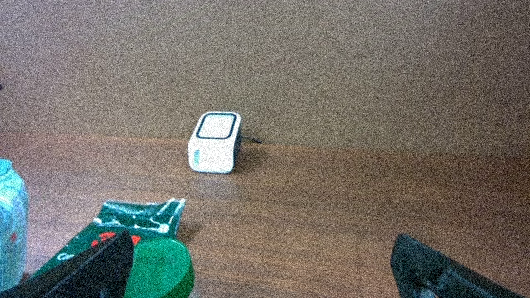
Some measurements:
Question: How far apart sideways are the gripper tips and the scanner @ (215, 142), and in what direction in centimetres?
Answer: left by 9.4

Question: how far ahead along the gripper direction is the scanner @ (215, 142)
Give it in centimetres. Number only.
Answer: 39.8

